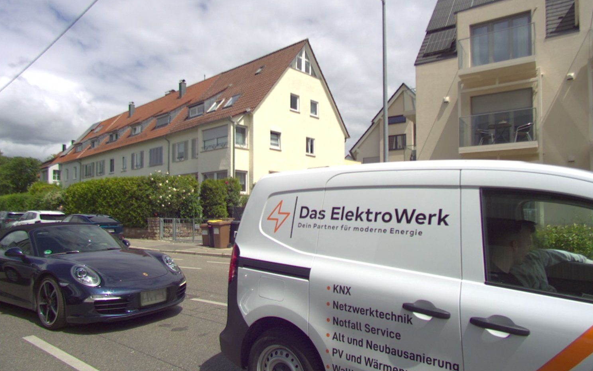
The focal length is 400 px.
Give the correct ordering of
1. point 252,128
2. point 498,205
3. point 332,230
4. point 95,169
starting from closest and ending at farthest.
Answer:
point 498,205, point 332,230, point 252,128, point 95,169

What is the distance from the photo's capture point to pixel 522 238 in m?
2.02

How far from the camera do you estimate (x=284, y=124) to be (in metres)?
28.4

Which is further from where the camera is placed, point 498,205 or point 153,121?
point 153,121

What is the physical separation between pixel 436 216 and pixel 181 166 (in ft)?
101

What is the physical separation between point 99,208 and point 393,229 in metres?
23.4

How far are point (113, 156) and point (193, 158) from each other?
14.3 m

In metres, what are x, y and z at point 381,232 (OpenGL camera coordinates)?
(0.51, -0.27, -2.43)

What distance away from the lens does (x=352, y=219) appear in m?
2.56

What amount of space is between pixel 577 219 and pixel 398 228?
0.84m

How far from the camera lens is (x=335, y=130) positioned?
33.0m

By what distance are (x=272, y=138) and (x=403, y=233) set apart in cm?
2573

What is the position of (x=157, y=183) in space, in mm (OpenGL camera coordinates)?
(-7196, 95, -20038)

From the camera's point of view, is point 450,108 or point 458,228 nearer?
point 458,228

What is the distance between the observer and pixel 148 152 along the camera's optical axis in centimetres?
3507

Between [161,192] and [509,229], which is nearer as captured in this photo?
[509,229]

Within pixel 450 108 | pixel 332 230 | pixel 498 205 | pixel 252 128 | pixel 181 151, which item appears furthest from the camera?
pixel 181 151

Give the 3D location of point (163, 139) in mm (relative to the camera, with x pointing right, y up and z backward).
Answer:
(-11371, 3786, -33435)

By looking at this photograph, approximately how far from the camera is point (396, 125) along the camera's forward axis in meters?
37.7

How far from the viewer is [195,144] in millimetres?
30268

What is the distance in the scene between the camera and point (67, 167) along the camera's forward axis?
1899 inches

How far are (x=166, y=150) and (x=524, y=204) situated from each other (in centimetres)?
3347

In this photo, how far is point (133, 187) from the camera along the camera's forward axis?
67.8ft
